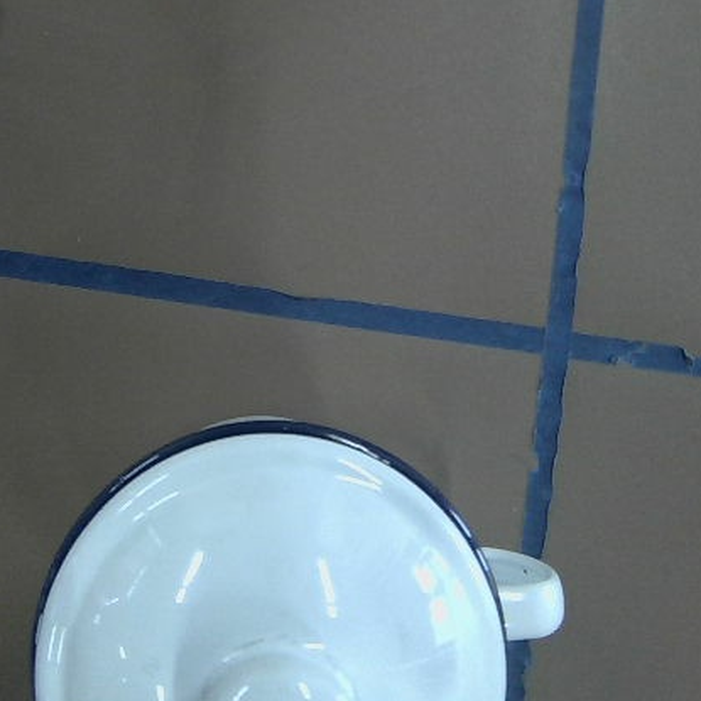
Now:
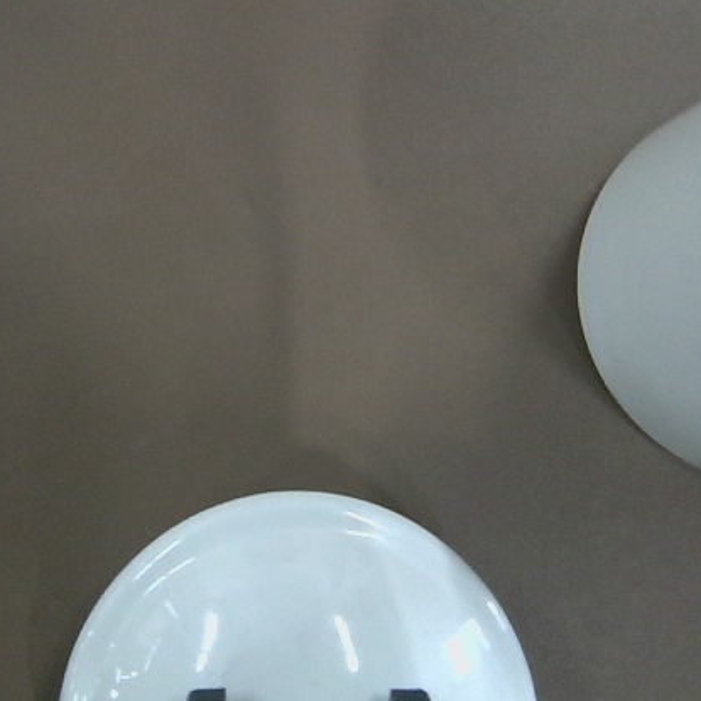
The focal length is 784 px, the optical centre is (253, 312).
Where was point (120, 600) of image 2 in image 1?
moved
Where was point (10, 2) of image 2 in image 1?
out of view
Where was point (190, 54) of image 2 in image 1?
out of view
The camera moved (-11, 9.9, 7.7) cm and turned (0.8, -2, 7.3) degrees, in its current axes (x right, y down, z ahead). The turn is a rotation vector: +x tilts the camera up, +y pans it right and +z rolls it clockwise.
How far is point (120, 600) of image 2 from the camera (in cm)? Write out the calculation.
Match in image 1: it moved, so can't triangulate
Estimated depth ≈ 18.0 cm
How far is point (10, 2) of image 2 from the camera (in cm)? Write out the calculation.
Match in image 1: out of view, so can't triangulate
Estimated depth ≈ 21.0 cm
